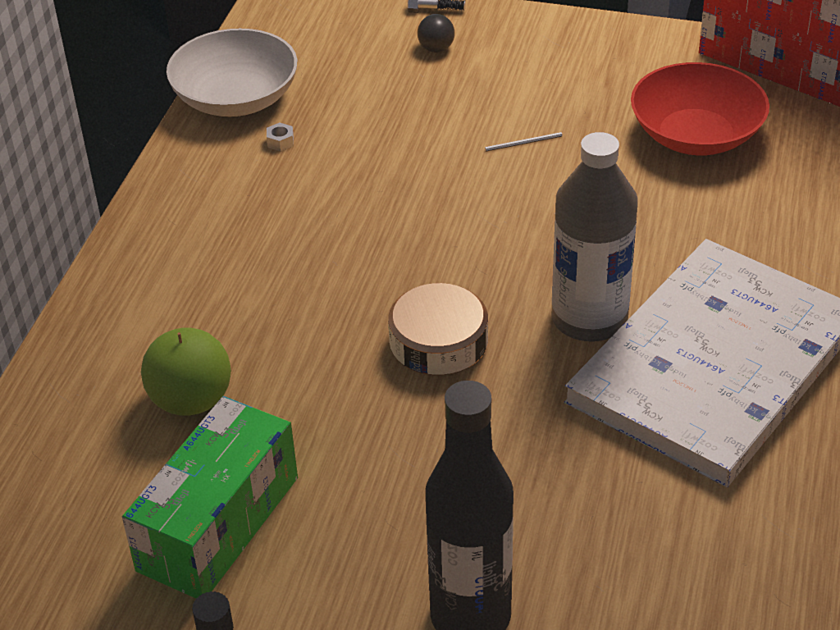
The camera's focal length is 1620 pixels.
the can near <438, 329> range from camera ... 1.36 m
est. distance the can near <438, 329> to the bowl near <699, 107> ... 0.43 m
lens-to-bowl near <699, 107> distance ... 1.62 m
the spot at pixel <101, 23> distance from viewpoint ... 3.38 m
sensor-to-box near <211, 497> distance ... 1.19 m
the ball near <435, 33> distance to camera ... 1.68 m
the spot at pixel <198, 567>-to-spot at pixel <123, 360> depth gap ... 0.21 m
distance from camera to the spot at pixel <167, 412> ... 1.35 m
